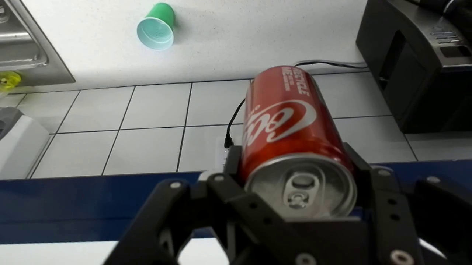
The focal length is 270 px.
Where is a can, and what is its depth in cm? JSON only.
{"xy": [295, 170], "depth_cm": 12.5}
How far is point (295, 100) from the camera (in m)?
0.150
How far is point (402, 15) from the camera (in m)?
0.560
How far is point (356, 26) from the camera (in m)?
0.768
